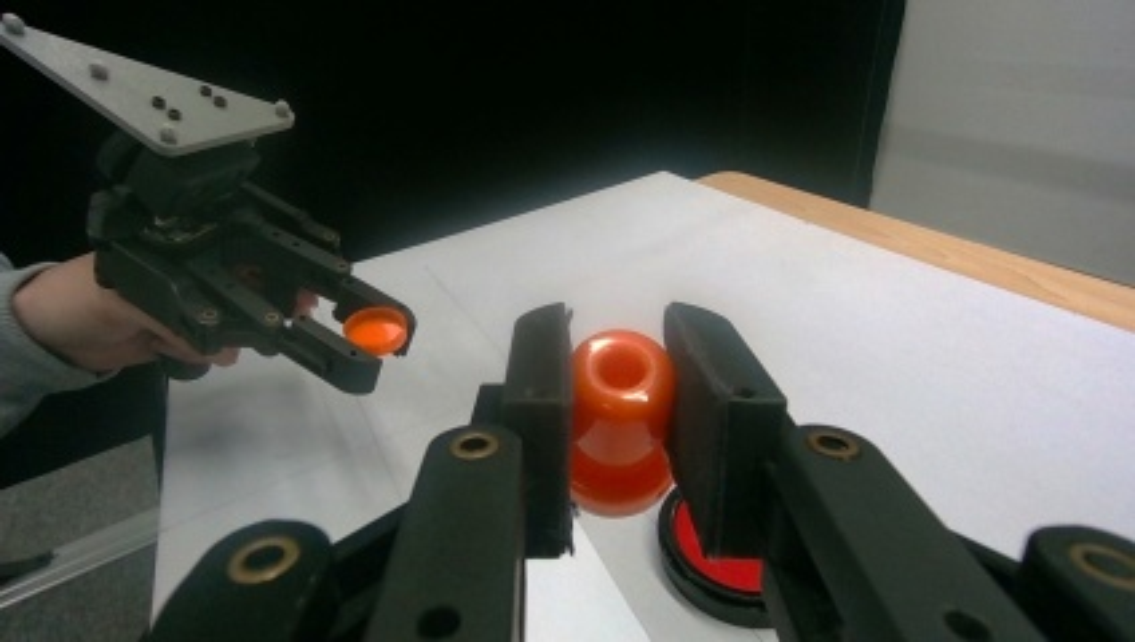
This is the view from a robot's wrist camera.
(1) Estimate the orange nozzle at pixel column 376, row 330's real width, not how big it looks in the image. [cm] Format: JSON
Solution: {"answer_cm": 2.7}
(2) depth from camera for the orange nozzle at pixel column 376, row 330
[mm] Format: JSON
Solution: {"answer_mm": 252}
